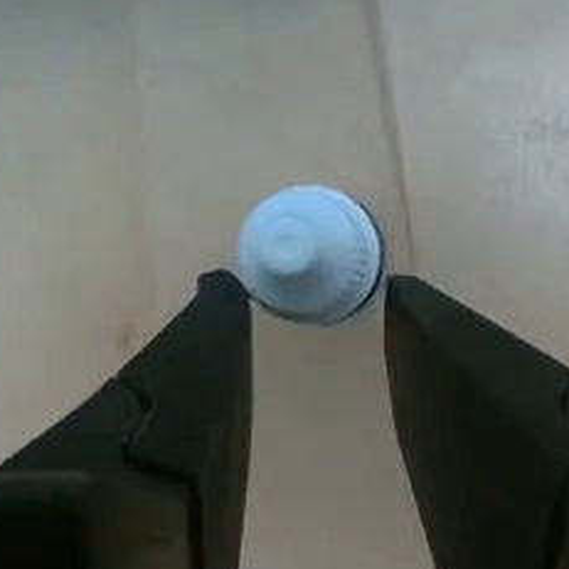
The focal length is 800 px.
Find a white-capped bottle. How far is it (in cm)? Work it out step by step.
Position in the image: (309, 254)
Edge pixels: (237, 254), (383, 254)
Span in the image = 383 - 237 = 146 px
Real span ≈ 2.1 cm
Distance = focal length · real span / span in the image = 800 · 2.1 / 146 = 11.5 cm
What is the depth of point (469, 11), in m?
0.132
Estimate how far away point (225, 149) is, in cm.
13.7
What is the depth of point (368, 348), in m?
0.128
